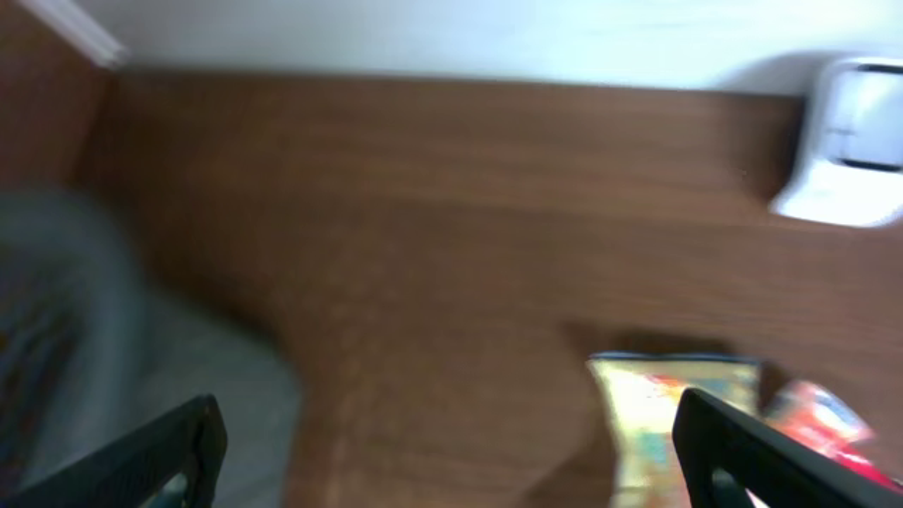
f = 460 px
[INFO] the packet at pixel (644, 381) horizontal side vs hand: Right
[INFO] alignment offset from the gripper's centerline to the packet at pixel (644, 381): Right by 16.7 cm, down by 20.2 cm
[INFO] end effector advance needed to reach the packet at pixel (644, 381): 23.9 cm
